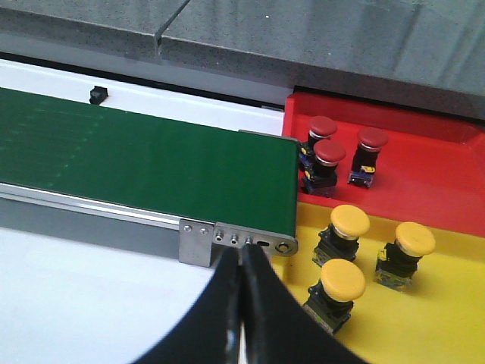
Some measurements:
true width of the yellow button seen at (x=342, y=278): 36mm
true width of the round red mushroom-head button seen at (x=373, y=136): 34mm
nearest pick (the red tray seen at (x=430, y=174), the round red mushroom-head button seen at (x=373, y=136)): the round red mushroom-head button
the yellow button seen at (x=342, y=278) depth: 310mm
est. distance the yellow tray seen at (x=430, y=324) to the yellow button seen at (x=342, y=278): 135mm
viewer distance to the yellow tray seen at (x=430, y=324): 372mm
